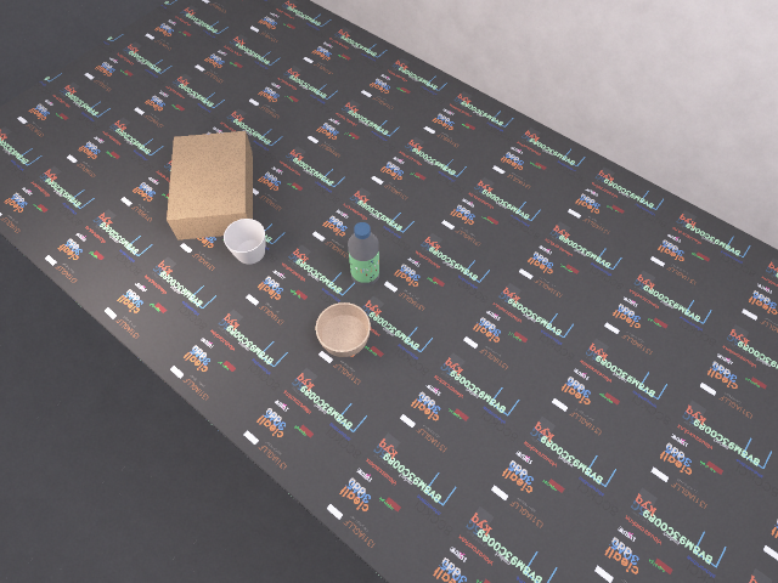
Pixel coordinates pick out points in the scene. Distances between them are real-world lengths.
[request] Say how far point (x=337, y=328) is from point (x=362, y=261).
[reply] 5.7 inches
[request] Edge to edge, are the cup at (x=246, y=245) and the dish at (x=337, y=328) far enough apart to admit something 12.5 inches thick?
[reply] no
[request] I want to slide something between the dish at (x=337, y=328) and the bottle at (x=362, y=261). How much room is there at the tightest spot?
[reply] 2.5 inches
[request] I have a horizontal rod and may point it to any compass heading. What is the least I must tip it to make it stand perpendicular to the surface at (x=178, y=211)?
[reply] 89°
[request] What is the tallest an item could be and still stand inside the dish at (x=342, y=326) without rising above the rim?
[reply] 1.5 inches
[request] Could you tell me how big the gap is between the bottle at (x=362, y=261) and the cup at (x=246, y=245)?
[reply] 7.1 inches
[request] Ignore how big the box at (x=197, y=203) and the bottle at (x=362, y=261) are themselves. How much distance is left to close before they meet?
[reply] 9.4 inches
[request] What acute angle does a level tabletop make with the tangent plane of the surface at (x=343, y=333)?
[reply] 0°
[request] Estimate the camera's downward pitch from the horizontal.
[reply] 61°
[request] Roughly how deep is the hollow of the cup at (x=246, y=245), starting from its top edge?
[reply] 2.4 inches
